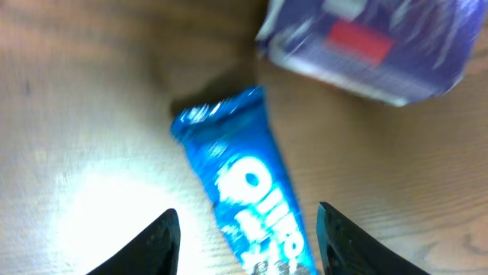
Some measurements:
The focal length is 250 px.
What's the approach-axis offset to the blue packet near (221, 130) from the fingertips? No need to be exact.

approximately 6 cm

Figure out whether the blue packet near (221, 130) lies left or right of the hand.

left

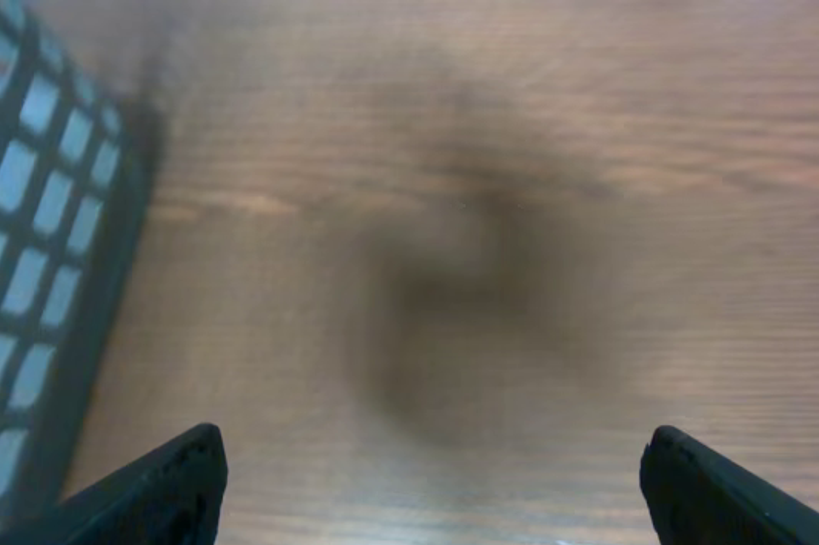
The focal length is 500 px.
What's the approach-axis offset to the grey lattice basket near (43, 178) from the fingertips? No need to be exact.

approximately 14 cm

Figure out whether the grey lattice basket lies left or right of the hand.

left

